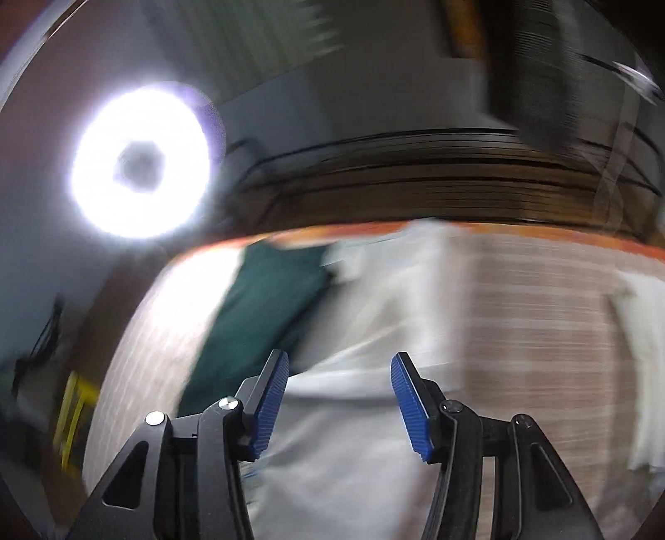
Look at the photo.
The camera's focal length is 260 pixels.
Operator: Can you measure the spot at pixel <222, 278> to the spot at pixel <288, 158>? Report lengths in centimetres. Return JSON.
Robot: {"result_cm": 70.4}
Operator: Need the camera-distance difference: the spot at pixel <487, 95> minus the spot at pixel <425, 473>. Report lengths in centimetres. Return JSON.
Robot: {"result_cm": 35.0}
Operator: Find the distance between the spot at pixel <367, 399> and the camera. Report lengths in centimetres. Return JSON.
Robot: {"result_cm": 18.2}
